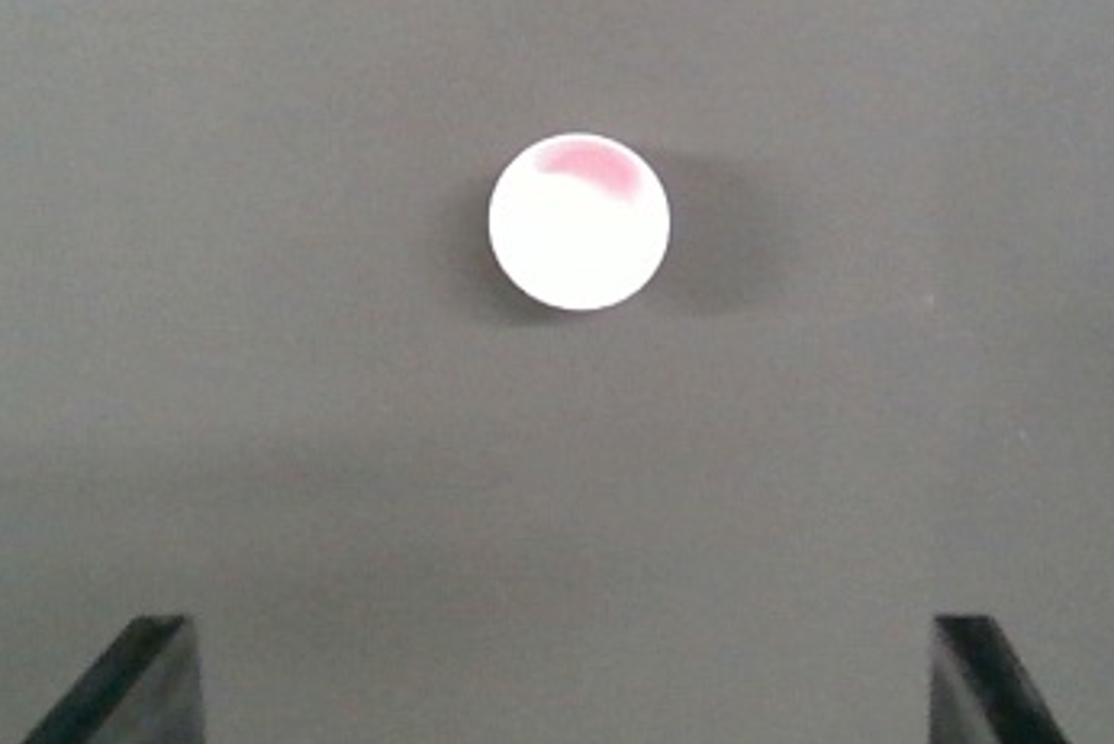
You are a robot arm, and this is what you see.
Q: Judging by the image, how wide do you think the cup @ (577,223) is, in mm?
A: My estimate is 83 mm.
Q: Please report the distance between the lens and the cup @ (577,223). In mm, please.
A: The depth is 570 mm.
